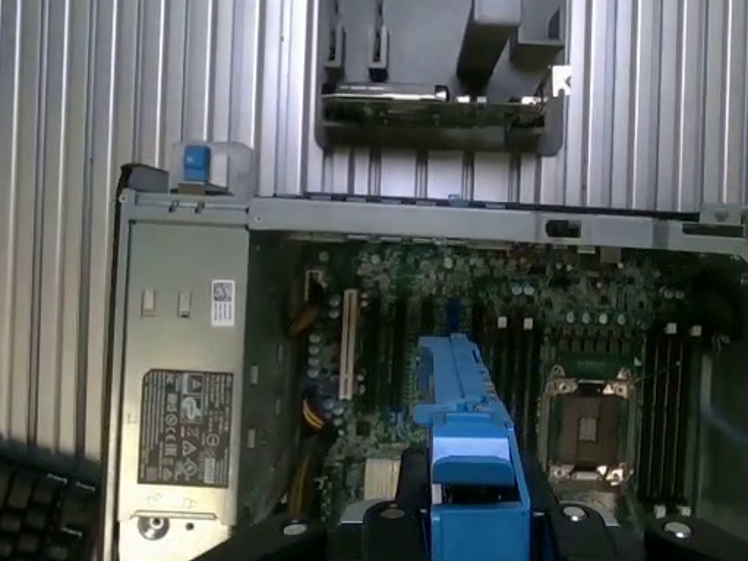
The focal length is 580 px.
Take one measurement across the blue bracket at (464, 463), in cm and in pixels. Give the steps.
True span ≈ 2.0 cm
Endpoints: (431, 468), (518, 457)
Span in the image = sqrt((518 - 431)^2 + (468 - 457)^2) = 88 px
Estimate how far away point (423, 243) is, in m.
0.467
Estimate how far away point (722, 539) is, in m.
0.103
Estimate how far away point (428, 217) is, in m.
0.316
